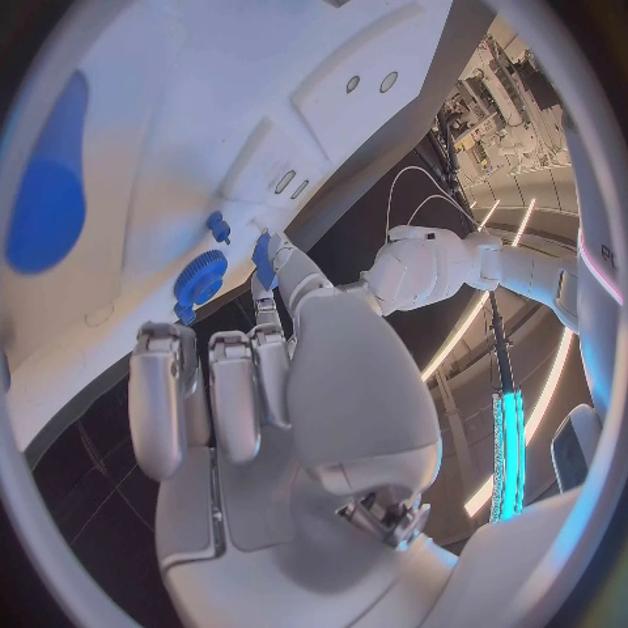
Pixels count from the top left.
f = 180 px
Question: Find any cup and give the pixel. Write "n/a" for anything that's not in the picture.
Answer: n/a

Question: Is the gap between the camera and the point at (x=237, y=155) smaller than 2 inches?
Answer: No.

